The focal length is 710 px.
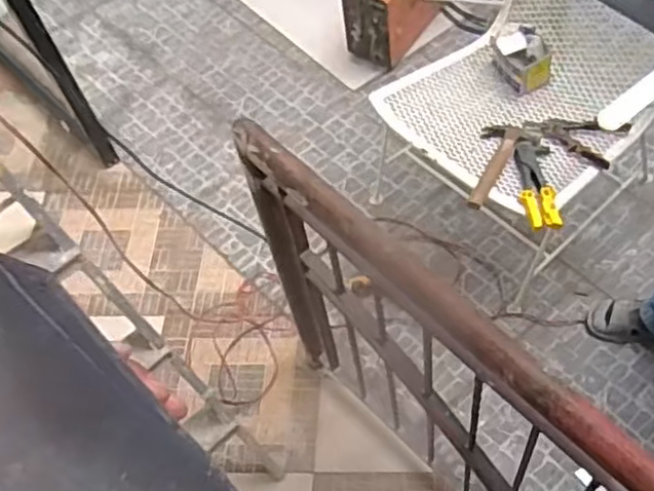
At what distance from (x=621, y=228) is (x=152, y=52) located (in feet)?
5.61

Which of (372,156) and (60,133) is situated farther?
(60,133)

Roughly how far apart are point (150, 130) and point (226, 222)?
498 mm

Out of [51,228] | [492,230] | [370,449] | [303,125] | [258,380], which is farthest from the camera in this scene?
[303,125]

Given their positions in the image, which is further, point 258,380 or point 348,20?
point 348,20

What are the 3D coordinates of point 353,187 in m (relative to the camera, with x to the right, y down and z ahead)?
(0.086, -0.167, 2.130)

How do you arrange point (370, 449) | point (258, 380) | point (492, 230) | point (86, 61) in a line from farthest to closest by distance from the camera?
point (86, 61) → point (492, 230) → point (258, 380) → point (370, 449)

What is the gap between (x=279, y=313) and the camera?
6.245 feet

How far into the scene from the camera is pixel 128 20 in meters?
2.80

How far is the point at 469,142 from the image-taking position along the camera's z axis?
167.7cm

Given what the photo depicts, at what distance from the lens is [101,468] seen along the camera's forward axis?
38.4 cm

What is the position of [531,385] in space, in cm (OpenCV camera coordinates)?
(24.8, 16.9, 82.0)

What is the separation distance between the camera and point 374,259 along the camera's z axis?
97.2 centimetres

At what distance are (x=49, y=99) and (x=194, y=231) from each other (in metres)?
0.90

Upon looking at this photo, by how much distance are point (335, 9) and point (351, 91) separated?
17.24 inches

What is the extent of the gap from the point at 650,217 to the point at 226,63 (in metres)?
1.49

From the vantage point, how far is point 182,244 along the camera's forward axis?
2.11m

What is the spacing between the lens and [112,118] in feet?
8.13

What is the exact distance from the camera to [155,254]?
6.843 ft

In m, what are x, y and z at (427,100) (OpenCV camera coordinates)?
(0.253, -0.352, 1.773)

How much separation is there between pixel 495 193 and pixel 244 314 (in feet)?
2.40

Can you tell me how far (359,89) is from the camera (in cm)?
235.5

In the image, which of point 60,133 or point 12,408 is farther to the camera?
point 60,133
